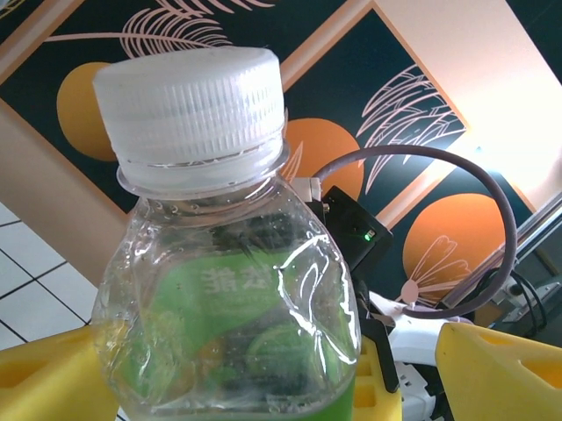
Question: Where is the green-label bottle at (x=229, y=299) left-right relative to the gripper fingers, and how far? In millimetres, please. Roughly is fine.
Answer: Probably 10 mm left.

